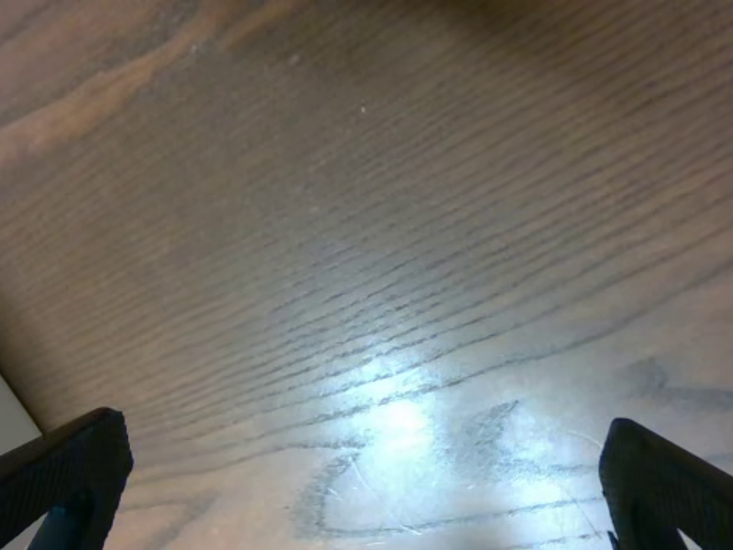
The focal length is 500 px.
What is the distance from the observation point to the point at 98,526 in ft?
0.284

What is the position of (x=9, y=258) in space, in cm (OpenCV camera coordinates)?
(-17.1, -0.8, 23.3)

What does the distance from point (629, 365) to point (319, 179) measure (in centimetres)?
14.5

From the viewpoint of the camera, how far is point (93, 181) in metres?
0.214

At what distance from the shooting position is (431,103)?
18.3 cm

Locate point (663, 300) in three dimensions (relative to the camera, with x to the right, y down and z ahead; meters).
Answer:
(0.114, 0.010, 0.191)

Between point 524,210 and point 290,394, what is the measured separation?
13.1cm

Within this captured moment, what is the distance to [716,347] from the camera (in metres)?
0.193

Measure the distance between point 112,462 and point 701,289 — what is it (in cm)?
20.1

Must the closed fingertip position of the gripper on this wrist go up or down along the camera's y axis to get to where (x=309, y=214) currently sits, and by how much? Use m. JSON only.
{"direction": "up", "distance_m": 0.059}

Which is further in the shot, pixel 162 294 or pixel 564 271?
pixel 162 294

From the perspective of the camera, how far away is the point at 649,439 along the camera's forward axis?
0.081 metres

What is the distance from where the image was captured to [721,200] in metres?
0.177

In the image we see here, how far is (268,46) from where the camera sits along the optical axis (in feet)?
0.610

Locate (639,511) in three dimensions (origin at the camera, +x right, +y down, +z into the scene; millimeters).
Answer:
(46, 39, 83)

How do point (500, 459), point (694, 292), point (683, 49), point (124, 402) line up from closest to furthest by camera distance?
point (683, 49), point (694, 292), point (500, 459), point (124, 402)

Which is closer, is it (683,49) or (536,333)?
(683,49)

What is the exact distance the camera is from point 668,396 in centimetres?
20.2

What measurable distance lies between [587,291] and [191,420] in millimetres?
191

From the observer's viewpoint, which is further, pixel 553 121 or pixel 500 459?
pixel 500 459

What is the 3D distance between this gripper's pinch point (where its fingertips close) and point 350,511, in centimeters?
17.0

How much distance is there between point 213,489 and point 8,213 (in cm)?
16.7

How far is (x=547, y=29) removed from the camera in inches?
6.69

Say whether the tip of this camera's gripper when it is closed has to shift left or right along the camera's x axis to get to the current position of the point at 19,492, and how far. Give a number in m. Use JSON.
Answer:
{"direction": "left", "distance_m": 0.046}

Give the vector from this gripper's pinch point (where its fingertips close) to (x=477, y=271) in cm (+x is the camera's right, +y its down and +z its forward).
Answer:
(4.6, -3.6, 10.4)

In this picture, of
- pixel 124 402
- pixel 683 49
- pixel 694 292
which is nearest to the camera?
pixel 683 49

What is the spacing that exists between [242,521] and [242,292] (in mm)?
128
